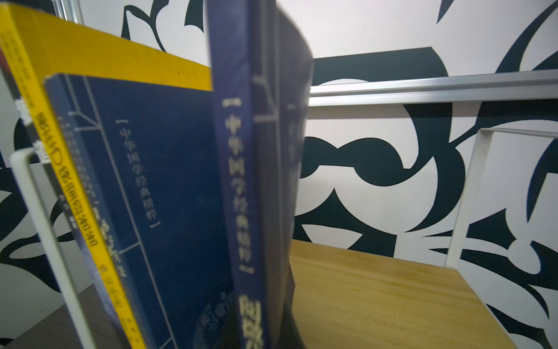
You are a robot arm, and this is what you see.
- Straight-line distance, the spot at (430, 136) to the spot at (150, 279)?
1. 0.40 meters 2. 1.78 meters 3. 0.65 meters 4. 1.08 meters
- 1
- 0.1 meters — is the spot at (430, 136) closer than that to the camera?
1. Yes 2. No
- 2
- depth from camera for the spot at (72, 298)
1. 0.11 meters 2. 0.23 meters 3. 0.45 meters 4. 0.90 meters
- 1
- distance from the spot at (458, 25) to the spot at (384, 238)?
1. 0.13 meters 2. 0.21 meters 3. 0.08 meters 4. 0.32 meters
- 4
